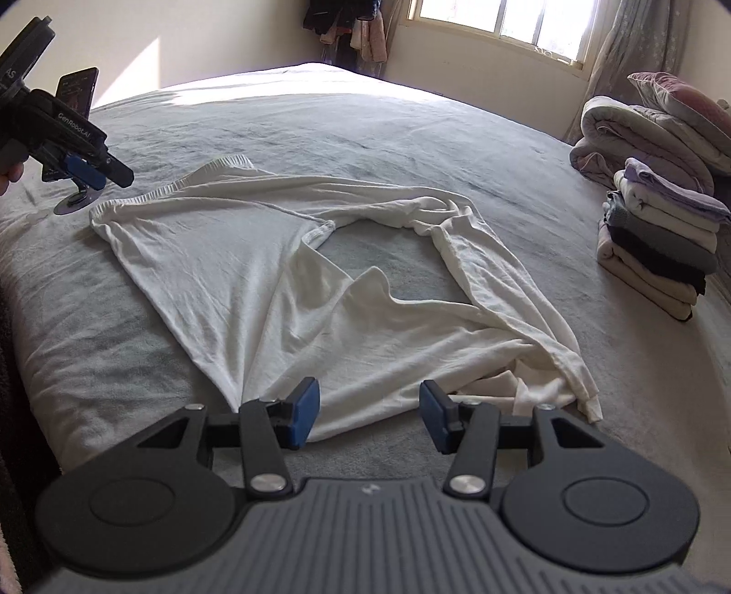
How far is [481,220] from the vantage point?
439mm

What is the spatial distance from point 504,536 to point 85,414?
24.8 centimetres

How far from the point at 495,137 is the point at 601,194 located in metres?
0.36

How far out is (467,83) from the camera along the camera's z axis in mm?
2131

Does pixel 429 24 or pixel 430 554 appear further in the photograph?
pixel 429 24

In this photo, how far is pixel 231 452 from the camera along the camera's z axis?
0.17 m

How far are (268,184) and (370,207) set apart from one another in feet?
0.43

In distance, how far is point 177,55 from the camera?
53.69 inches

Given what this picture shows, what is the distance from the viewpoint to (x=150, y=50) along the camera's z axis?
47.04 inches

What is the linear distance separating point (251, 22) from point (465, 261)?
244.4 cm

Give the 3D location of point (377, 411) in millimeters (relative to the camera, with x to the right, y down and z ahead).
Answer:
(6, 69, 210)

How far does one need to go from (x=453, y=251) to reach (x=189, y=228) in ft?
0.92

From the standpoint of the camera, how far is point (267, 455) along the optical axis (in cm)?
6.4

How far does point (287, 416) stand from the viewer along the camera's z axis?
94mm

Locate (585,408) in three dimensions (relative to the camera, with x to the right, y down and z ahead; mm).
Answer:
(173, 84, 221)

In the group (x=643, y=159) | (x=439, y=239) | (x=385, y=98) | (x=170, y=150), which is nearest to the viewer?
(x=439, y=239)

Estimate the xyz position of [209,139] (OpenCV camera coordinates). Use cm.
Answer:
(-29.8, -30.8, 53.5)

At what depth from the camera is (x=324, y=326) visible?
0.26 m

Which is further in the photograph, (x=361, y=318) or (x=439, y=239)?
(x=439, y=239)

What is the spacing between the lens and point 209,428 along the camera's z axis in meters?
0.08

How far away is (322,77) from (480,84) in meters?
1.46

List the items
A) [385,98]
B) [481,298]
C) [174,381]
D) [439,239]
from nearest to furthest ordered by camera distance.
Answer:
[174,381]
[481,298]
[439,239]
[385,98]

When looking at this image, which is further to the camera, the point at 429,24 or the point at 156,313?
the point at 429,24
